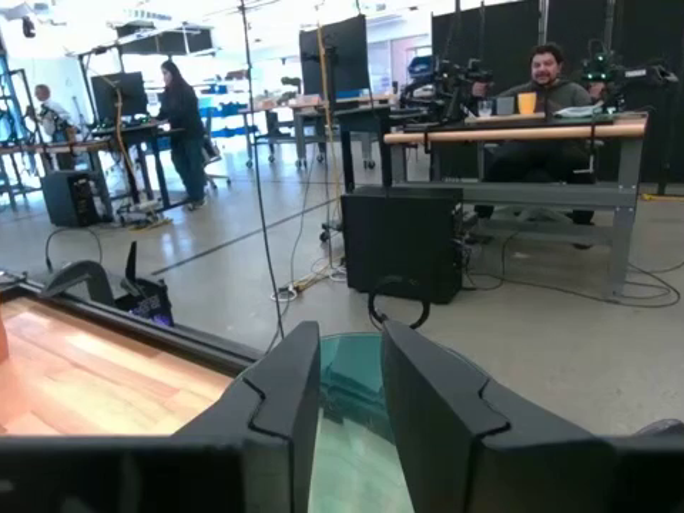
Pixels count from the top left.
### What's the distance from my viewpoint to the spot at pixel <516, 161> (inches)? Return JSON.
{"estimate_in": 95.9}

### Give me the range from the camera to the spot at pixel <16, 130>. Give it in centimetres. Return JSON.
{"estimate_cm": 485.3}

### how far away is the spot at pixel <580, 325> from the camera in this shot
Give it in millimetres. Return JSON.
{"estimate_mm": 2265}

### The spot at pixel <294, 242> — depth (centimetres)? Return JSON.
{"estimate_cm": 353.9}

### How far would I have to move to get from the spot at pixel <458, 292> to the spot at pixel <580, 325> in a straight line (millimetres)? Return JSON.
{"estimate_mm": 638}

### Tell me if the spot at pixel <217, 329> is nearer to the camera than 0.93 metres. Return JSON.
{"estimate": false}

